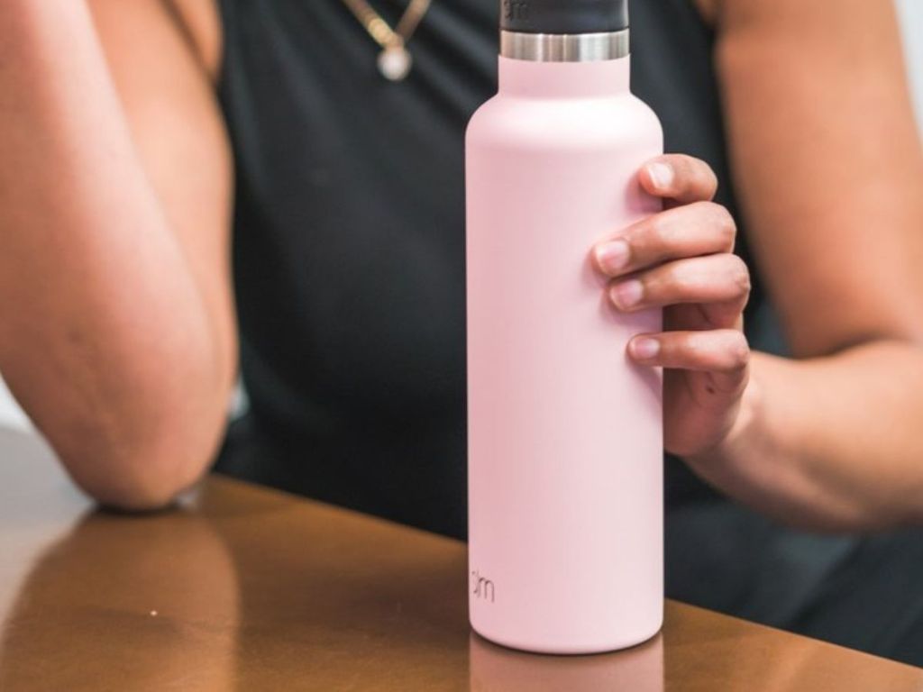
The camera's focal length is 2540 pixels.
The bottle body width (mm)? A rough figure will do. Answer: 70 mm
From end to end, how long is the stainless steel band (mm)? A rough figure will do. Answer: 47 mm
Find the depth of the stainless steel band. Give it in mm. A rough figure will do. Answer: 943 mm
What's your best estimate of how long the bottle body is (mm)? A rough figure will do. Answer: 222 mm
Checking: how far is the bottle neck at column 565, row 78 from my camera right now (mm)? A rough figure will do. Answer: 942 mm
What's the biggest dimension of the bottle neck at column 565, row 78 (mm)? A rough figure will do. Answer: 48 mm
